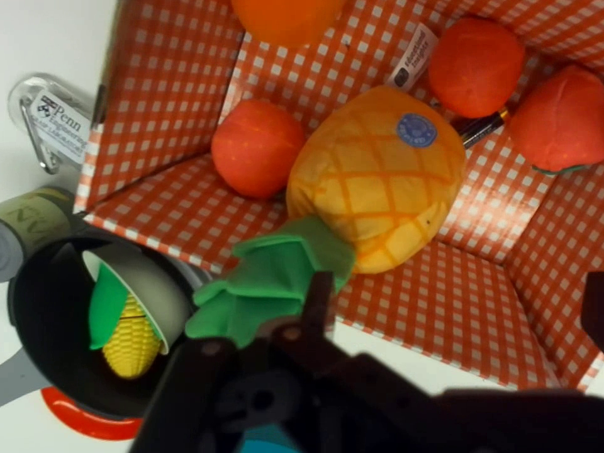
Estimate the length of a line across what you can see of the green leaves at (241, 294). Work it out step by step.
Real span ≈ 7.5 cm
Edges: (185, 328), (339, 237)
Span in pixels = √((339 - 185)² + (328 - 237)²) = 179 px
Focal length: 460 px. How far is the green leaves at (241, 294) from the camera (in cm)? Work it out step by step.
Distance = focal length · real span / span in pixels = 460 · 7.5 / 179 = 19.3 cm
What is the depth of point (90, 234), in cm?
24.5
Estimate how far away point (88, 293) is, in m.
0.302
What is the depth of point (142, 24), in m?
0.192
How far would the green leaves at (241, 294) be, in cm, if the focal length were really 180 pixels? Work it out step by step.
Distance = focal length · real span / span in pixels = 180 · 7.5 / 179 = 7.5 cm
